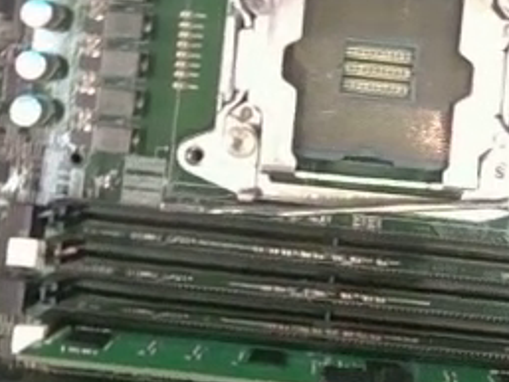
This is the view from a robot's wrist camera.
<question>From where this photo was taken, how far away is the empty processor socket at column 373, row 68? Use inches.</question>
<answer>Depth: 8.1 inches.</answer>
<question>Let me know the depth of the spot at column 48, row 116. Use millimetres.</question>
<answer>Estimated at 218 millimetres.</answer>
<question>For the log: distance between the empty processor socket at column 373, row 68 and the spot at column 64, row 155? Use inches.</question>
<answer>That's roughly 3.5 inches.</answer>
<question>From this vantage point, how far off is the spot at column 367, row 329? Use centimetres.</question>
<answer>21.4 centimetres or so.</answer>
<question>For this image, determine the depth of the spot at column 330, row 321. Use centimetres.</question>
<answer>I'd say 21.4 centimetres.</answer>
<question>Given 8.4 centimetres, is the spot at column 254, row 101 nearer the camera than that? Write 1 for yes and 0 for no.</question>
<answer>0</answer>
